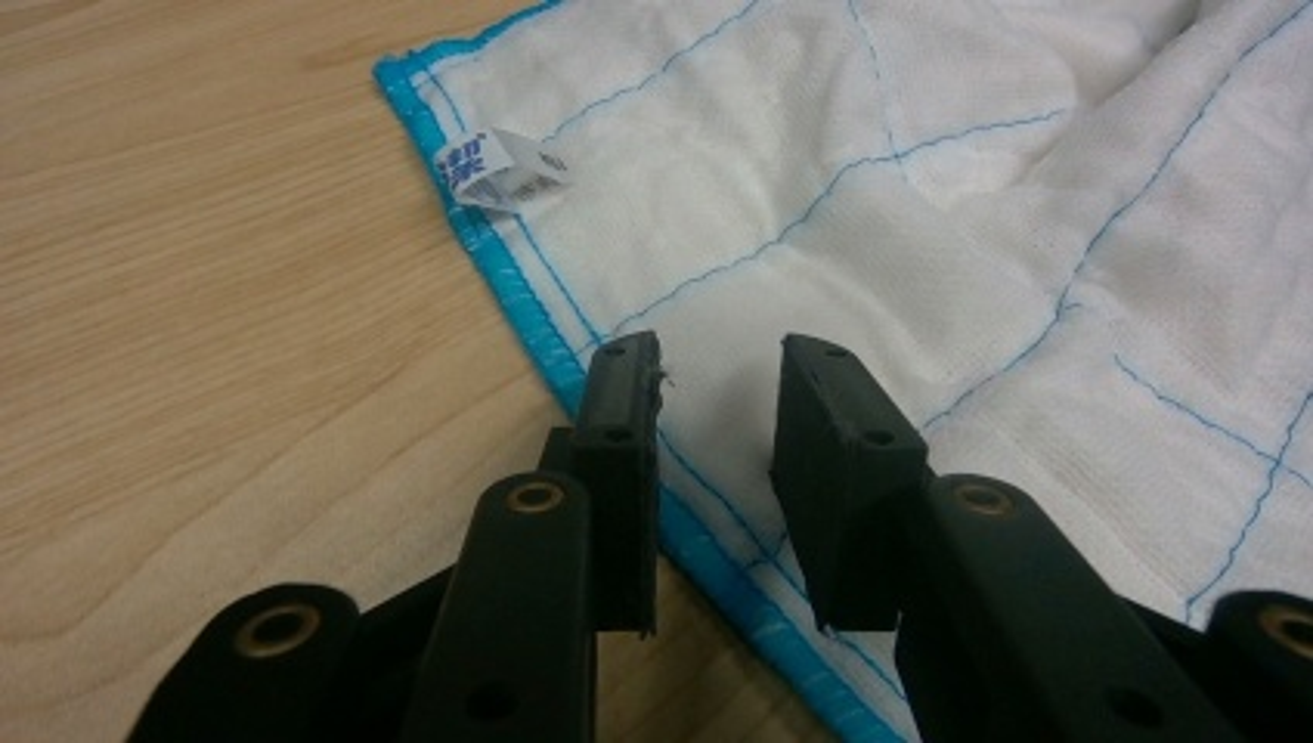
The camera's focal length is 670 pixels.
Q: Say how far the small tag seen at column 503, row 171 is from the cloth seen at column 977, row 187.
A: 3.9 inches
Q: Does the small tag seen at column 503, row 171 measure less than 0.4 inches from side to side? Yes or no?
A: no
